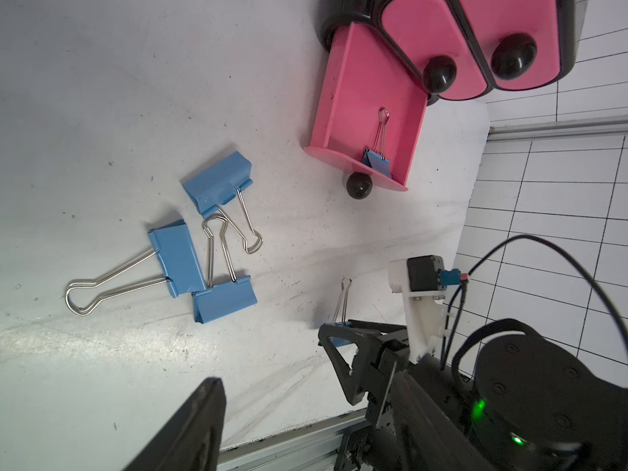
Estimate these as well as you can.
so is the boxy blue clip near (173, 249) left of the tool tip or what
True or false? True
How far forward until the jaws are level with the boxy blue clip near (173, 249)? Use inches. 4.1 inches
